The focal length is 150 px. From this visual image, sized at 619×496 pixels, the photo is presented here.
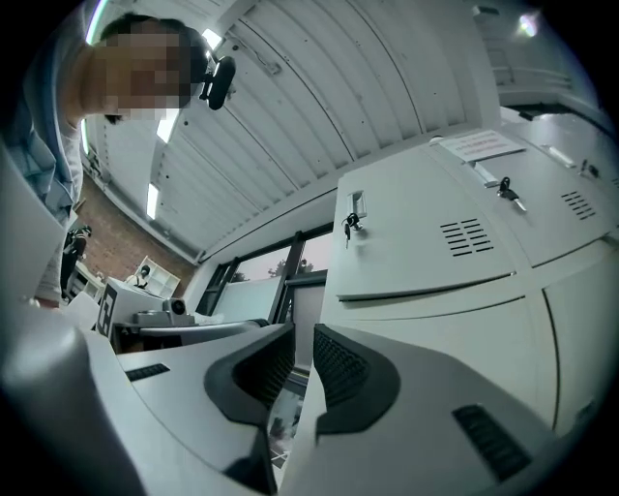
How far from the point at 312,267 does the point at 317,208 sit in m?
0.63

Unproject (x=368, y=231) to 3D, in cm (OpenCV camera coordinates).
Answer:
(11.8, -4.1, 26.4)

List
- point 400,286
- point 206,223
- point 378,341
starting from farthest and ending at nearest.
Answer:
point 206,223 → point 400,286 → point 378,341

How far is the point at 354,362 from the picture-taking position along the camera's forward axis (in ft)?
0.21

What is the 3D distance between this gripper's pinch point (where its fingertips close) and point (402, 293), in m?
0.15

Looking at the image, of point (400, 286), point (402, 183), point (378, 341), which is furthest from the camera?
point (402, 183)

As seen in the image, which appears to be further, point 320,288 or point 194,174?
point 194,174

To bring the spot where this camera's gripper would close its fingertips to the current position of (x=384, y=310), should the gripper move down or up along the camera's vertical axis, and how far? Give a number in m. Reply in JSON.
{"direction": "down", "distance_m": 0.025}

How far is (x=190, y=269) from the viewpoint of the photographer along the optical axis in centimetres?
355.5

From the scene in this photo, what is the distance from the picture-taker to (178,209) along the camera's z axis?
243.5 cm

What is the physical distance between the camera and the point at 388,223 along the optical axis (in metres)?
0.24

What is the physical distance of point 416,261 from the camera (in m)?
0.18

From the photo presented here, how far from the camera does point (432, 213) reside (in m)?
0.20

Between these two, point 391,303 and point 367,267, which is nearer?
point 391,303

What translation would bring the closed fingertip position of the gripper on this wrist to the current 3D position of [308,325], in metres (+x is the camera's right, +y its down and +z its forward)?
(0.026, 0.548, 1.038)

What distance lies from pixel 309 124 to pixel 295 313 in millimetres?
1751

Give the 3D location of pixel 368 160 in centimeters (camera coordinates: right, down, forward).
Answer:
(58.5, -86.8, 118.4)

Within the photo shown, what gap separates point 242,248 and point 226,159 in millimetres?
1539

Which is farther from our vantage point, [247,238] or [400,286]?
[247,238]

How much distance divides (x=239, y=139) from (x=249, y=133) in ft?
0.47

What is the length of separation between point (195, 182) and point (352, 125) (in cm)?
226.4

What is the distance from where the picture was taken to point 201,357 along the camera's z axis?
4.6 cm

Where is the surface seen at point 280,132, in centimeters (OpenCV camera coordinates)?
(-25.3, -118.5, 119.3)

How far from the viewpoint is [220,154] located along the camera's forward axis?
56.76 inches

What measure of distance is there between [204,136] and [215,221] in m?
1.60

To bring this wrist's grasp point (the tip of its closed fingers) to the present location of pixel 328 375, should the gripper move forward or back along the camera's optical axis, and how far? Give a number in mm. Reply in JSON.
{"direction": "back", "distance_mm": 23}

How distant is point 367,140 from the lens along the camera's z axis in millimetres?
1114
